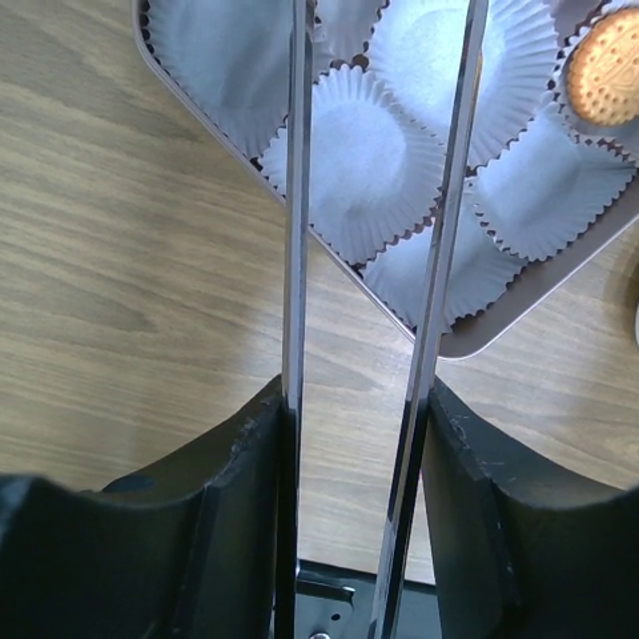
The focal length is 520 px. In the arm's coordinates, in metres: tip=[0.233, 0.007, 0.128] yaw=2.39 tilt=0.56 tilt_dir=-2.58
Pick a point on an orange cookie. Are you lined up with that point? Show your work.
Orange cookie: at (618, 72)
Spot straight below the gripper: (320, 278)
Gap right in the picture ≈ 0.134 m
Gap up in the picture ≈ 0.094 m
Picture right, in the arm's axes = (cos(yaw), sin(yaw)) = (cos(2.39), sin(2.39)) = (-0.731, 0.683)
Picture up, in the arm's axes = (-sin(yaw), cos(yaw)) = (-0.683, -0.731)
Move = gap right * picture right + gap up * picture up = 0.134 * (-0.731, 0.683) + 0.094 * (-0.683, -0.731) = (-0.162, 0.023) m
Goal = tip + move = (0.233, 0.007) + (-0.162, 0.023) = (0.071, 0.030) m
Length of the move = sqrt((-0.162)^2 + 0.023^2) = 0.164 m
Lined up (within 0.02 m)? 0.164 >= 0.02, so no
